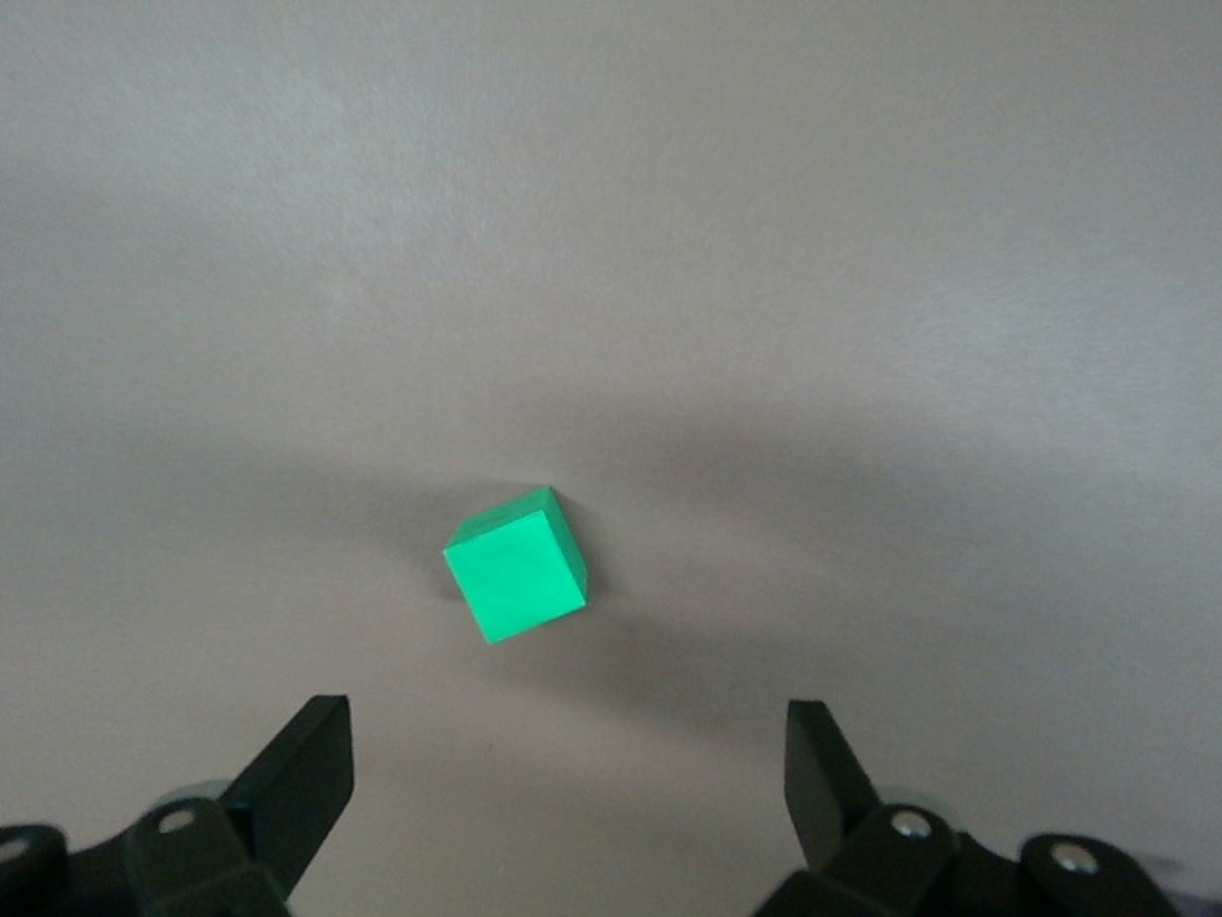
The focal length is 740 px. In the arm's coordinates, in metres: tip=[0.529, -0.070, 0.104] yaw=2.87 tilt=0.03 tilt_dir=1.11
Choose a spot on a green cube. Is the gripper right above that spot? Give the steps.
Green cube: at (518, 566)
Going straight down, the gripper lands at: (589, 608)
Error right in the picture ~ -0.019 m
Error up in the picture ~ 0.026 m
Picture right, in the arm's axes = (cos(yaw), sin(yaw)) = (cos(2.87), sin(2.87)) = (-0.963, 0.268)
Picture up, in the arm's axes = (-sin(yaw), cos(yaw)) = (-0.268, -0.963)
Move = error right * picture right + error up * picture up = -0.019 * (-0.963, 0.268) + 0.026 * (-0.268, -0.963) = (0.011, -0.030) m
New position = tip + move = (0.529, -0.070) + (0.011, -0.030) = (0.540, -0.100) m
Length of the move = sqrt(0.011**2 + (-0.030)**2) = 0.032 m
Lined up (within 0.02 m)? 0.032 >= 0.02, so no
